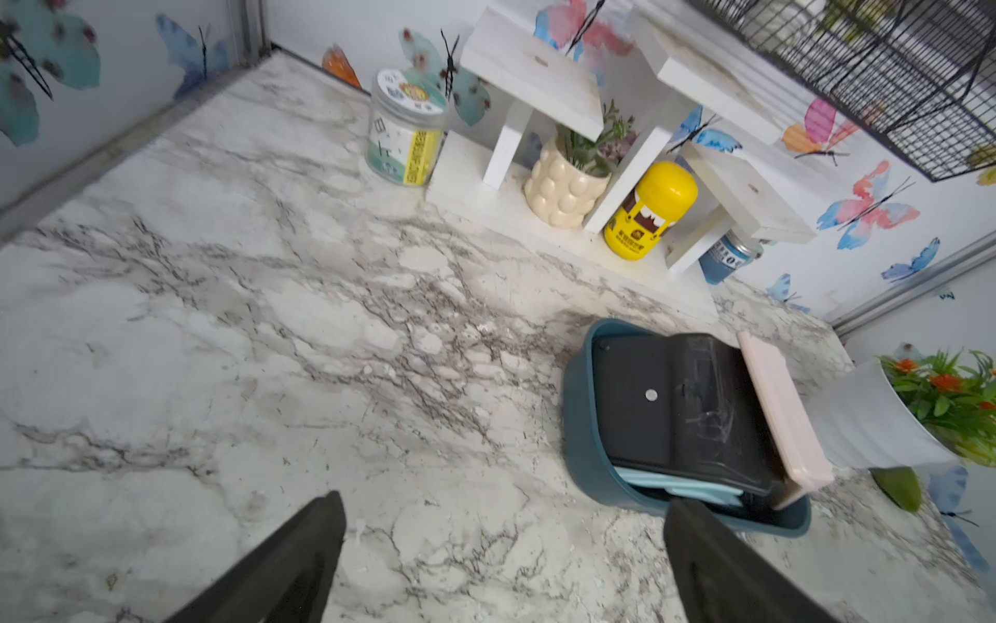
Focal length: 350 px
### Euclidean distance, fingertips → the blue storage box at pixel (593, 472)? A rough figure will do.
20 cm

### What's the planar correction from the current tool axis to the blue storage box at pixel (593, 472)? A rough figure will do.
right 7 cm, down 14 cm

